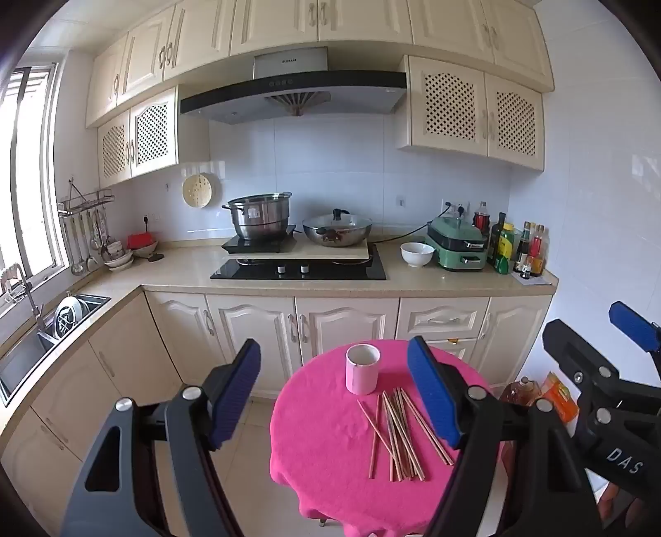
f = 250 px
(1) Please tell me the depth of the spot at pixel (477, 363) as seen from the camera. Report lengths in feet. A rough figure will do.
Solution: 4 feet
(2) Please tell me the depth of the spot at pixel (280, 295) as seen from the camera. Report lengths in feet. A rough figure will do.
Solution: 3 feet
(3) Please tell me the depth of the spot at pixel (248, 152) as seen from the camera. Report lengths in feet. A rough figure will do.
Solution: 4 feet
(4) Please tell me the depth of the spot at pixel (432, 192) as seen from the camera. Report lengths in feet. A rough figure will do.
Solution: 4 feet
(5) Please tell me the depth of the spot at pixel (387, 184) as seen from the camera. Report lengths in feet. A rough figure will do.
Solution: 4 feet
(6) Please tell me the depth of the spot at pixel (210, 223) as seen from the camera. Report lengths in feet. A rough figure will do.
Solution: 5 feet
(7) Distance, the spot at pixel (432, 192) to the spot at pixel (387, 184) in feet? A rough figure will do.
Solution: 1 foot
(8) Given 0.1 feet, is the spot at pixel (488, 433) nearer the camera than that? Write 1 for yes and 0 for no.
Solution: 0
